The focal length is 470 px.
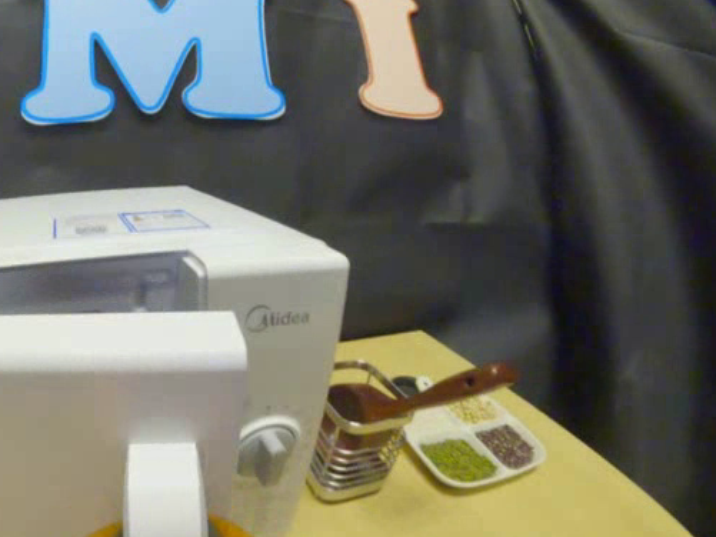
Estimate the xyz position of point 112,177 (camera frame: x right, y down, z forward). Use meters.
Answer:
(-0.306, -0.144, 0.521)

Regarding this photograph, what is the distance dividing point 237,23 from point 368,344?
584mm

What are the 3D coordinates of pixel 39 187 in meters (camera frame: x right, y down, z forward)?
(-0.383, -0.130, 0.463)

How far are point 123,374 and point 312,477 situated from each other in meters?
0.33

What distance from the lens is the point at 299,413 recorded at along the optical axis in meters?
0.25

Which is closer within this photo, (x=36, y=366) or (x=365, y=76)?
(x=36, y=366)

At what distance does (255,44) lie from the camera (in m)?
0.59

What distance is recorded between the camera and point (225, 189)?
615 mm

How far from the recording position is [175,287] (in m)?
0.20

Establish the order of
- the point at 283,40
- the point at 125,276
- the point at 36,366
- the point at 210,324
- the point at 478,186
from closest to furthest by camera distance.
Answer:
the point at 36,366, the point at 210,324, the point at 125,276, the point at 283,40, the point at 478,186

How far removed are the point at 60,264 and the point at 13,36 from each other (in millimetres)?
480

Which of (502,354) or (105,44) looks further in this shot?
(502,354)

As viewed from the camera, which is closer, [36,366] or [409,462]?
[36,366]

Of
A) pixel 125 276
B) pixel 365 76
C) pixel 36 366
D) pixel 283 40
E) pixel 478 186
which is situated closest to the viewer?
pixel 36 366

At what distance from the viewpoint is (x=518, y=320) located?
88.9cm

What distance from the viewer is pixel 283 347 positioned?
0.735ft

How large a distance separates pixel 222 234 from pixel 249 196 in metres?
0.42

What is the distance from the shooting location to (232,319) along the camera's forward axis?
0.14 m

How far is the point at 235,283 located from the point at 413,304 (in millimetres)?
628

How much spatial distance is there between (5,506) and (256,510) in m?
0.20

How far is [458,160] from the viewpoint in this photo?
0.81m

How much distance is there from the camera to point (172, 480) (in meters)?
0.11

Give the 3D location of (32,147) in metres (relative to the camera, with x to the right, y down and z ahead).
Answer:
(-0.380, -0.189, 0.443)
